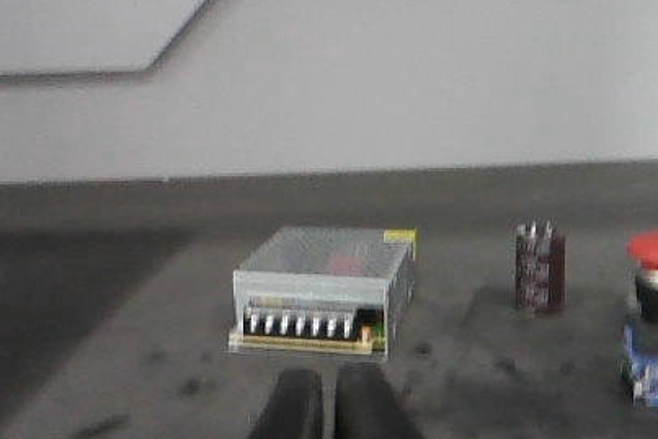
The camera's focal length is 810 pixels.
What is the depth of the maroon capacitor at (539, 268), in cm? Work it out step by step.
Real size ≈ 5.7 cm
Opposite edges: (539, 222), (539, 312)
Apparent size = 312 - 222 = 90 px
Depth = focal length · real size / apparent size = 810 · 5.7 / 90 = 51.3 cm
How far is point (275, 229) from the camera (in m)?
0.73
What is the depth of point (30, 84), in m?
0.95
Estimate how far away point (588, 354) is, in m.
0.45
